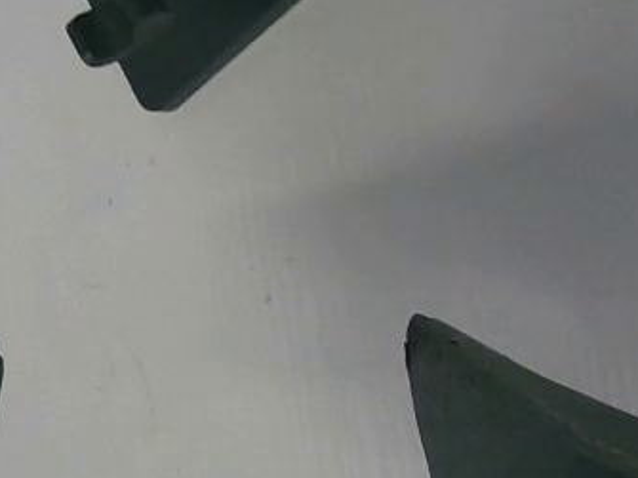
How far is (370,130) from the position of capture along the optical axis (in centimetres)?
22.1

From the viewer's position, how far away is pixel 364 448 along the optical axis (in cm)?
23.7

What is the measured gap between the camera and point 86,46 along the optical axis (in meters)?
0.200

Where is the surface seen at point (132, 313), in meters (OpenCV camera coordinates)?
(-0.073, 0.029, 0.282)

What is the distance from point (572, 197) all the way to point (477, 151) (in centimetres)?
2.7

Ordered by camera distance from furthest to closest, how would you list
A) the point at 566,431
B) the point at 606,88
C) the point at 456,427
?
the point at 606,88, the point at 456,427, the point at 566,431

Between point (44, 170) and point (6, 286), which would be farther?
point (6, 286)

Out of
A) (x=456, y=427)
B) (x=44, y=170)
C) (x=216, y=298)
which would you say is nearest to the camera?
(x=456, y=427)

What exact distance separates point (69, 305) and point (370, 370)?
138 millimetres

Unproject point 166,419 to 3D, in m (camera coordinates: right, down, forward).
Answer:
(-0.059, 0.070, 0.280)

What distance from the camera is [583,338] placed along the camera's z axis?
19.9 cm

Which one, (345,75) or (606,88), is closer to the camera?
(606,88)

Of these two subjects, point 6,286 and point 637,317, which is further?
point 6,286

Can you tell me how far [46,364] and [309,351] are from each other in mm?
138

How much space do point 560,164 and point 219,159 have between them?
0.108 meters

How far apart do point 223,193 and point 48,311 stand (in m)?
0.112

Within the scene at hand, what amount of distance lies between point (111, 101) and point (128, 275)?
0.066 m

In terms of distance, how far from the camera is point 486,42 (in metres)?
0.201

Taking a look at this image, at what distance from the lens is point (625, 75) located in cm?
18.6

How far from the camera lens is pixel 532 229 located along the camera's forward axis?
202 mm

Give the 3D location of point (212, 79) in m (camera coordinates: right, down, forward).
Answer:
(-0.036, -0.053, 0.247)

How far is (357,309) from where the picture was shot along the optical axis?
232mm

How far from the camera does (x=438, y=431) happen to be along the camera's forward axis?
134mm
